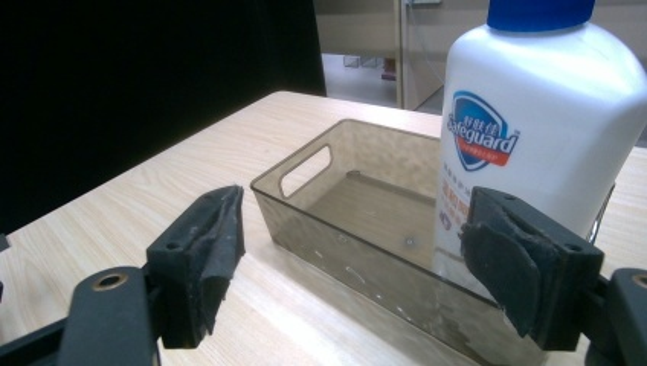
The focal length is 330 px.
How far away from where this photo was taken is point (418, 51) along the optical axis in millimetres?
1642

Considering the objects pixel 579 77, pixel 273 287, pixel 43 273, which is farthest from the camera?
pixel 43 273

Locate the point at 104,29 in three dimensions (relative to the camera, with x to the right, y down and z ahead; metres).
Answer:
(-0.690, -0.484, 1.038)

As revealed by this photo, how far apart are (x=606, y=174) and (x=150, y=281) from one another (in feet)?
0.508

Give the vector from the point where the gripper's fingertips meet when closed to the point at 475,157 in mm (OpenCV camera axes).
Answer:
(65, -19, 49)

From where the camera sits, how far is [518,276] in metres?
0.076

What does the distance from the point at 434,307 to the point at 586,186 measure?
13.0cm

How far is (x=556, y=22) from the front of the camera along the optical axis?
4.77 inches

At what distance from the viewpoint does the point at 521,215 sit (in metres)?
0.080

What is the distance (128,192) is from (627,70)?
21.77 inches

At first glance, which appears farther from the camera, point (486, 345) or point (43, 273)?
point (43, 273)

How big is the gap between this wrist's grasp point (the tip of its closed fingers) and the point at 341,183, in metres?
0.309

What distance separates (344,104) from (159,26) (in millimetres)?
928

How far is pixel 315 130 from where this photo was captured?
0.555 m

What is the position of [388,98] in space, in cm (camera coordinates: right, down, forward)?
(41.5, -53.8, 210.9)

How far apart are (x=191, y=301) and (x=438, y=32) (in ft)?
5.632

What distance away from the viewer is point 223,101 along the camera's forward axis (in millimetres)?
1448

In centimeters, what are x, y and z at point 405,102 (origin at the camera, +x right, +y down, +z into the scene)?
(45.1, -44.0, 182.2)

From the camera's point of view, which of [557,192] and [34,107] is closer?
[557,192]

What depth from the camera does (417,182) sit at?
0.376 m

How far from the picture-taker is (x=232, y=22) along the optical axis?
4.521 feet

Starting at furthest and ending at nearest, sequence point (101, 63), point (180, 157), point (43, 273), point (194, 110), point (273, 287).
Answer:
point (194, 110) > point (101, 63) > point (180, 157) > point (43, 273) > point (273, 287)

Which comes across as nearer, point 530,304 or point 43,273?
point 530,304

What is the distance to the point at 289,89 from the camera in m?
1.622

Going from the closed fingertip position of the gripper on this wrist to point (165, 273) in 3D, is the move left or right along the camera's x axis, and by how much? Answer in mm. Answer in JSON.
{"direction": "left", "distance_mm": 40}

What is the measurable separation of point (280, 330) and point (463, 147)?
0.207 m

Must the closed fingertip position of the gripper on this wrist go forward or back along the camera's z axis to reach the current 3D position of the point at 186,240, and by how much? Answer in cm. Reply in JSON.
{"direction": "back", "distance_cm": 4.3}
